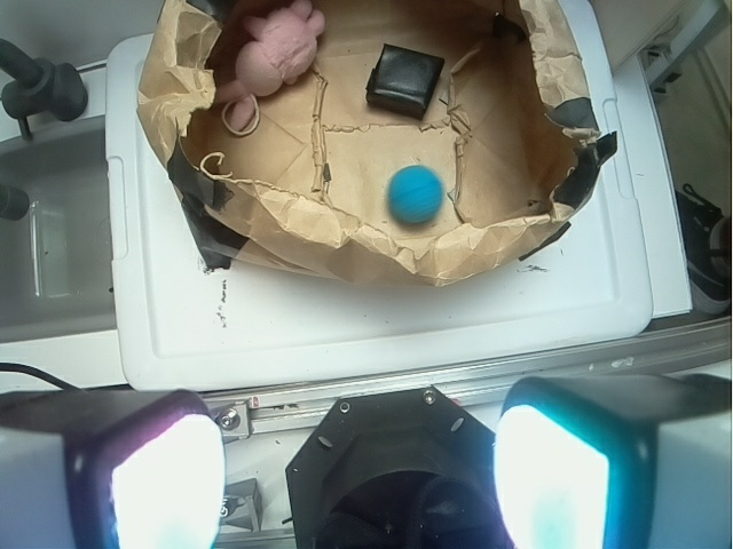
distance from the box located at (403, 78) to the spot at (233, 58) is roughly 5.0 inches
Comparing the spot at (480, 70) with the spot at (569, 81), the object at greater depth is the spot at (480, 70).
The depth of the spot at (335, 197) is 11.3 inches.
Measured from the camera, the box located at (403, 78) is 10.9 inches away.
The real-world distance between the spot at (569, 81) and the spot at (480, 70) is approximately 4.8 inches.
